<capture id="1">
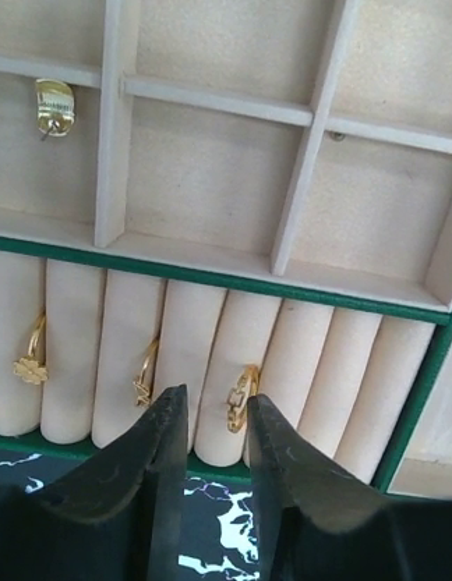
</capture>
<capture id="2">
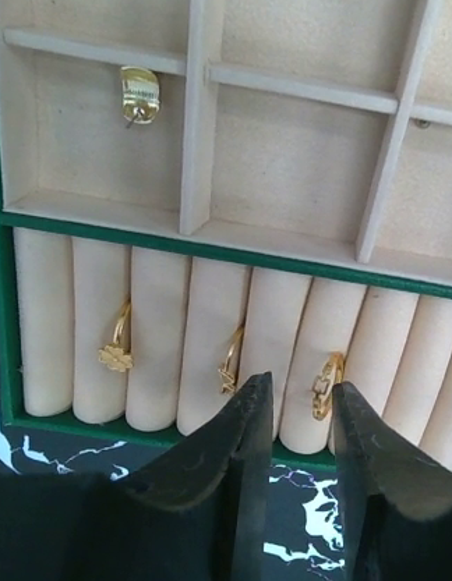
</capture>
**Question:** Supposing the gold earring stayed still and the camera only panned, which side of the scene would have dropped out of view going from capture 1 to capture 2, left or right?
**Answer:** right

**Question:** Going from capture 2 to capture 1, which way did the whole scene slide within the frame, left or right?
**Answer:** left

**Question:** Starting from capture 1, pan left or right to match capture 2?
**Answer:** left

